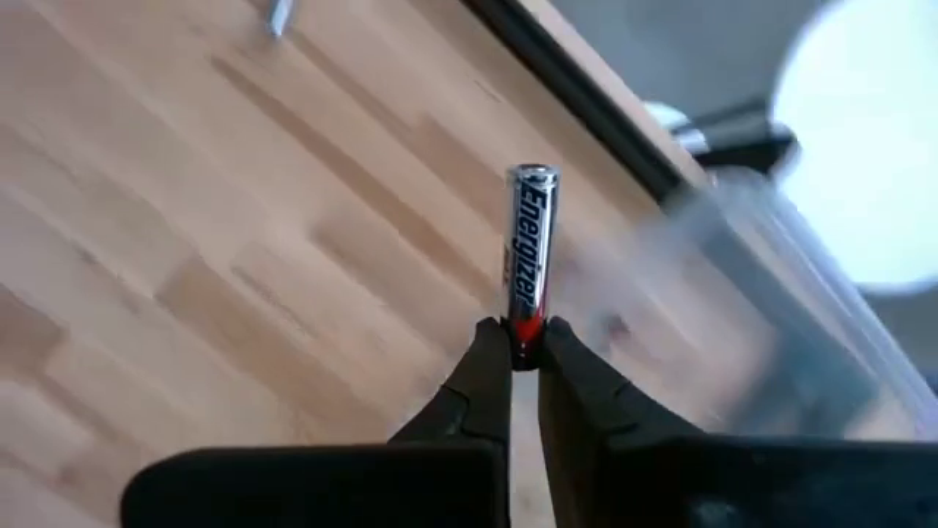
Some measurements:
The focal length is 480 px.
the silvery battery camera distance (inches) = 3.7
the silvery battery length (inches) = 1.6
